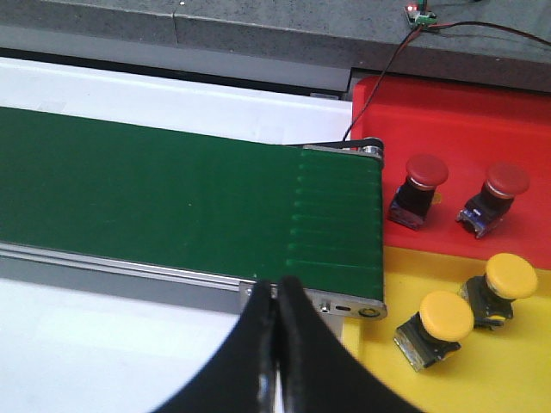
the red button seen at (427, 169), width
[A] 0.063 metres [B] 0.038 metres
B
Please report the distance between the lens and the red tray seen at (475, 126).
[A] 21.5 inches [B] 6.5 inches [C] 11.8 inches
A
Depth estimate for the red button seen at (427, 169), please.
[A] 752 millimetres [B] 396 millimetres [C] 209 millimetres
B
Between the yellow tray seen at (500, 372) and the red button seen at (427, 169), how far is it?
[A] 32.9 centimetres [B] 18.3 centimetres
B
